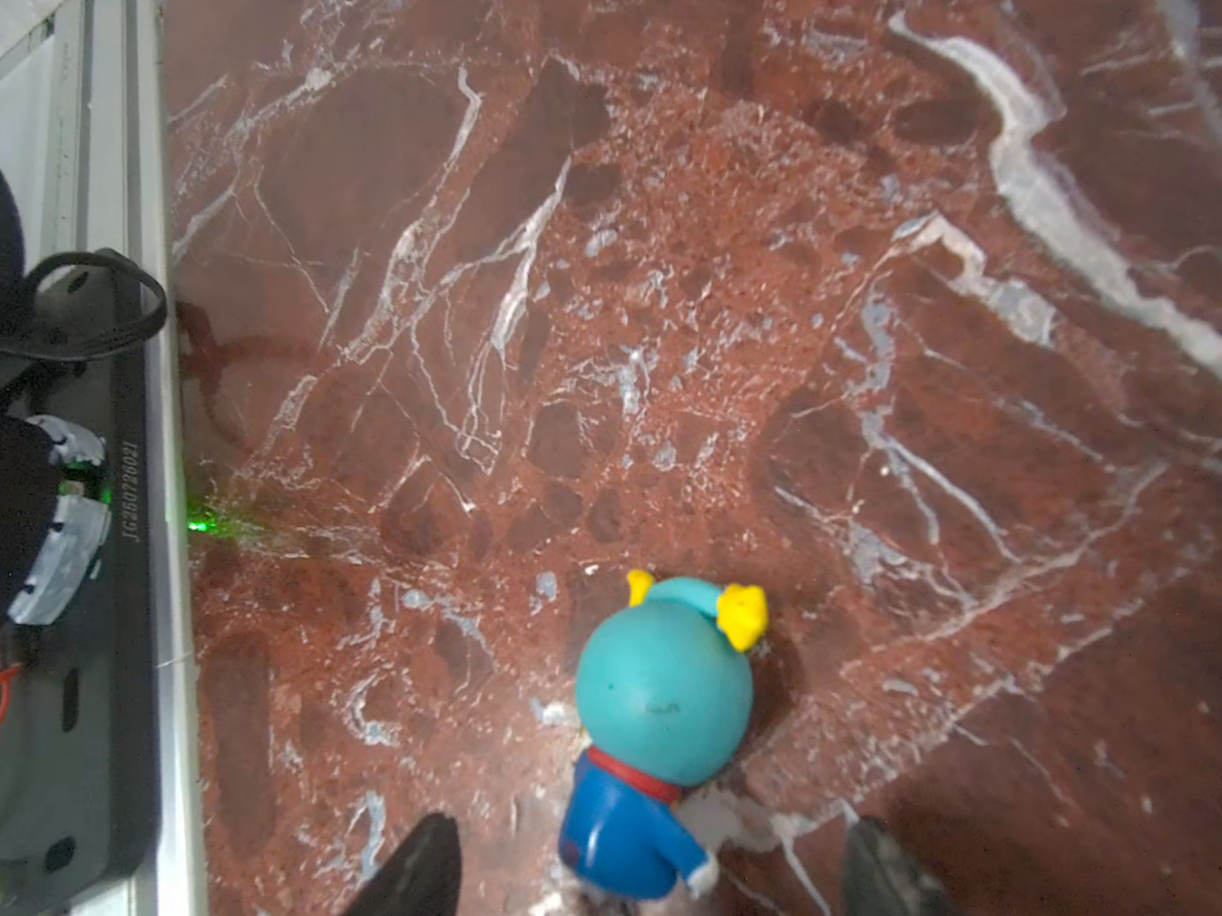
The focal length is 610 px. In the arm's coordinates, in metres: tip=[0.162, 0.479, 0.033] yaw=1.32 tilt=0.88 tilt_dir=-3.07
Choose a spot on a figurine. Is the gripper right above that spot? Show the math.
Figurine: at (667, 686)
Spot straight below the gripper: (634, 842)
Gap right in the picture ~ 0.007 m
Gap up in the picture ~ 0.021 m
Picture right, in the arm's axes = (cos(yaw), sin(yaw)) = (cos(1.32), sin(1.32)) = (0.248, 0.969)
Picture up, in the arm's axes = (-sin(yaw), cos(yaw)) = (-0.969, 0.248)
Move = gap right * picture right + gap up * picture up = 0.007 * (0.248, 0.969) + 0.021 * (-0.969, 0.248) = (-0.019, 0.012) m
New position = tip + move = (0.162, 0.479) + (-0.019, 0.012) = (0.143, 0.491) m
Length of the move = sqrt((-0.019)**2 + 0.012**2) = 0.022 m
Lined up (within 0.02 m)? 0.022 >= 0.02, so no
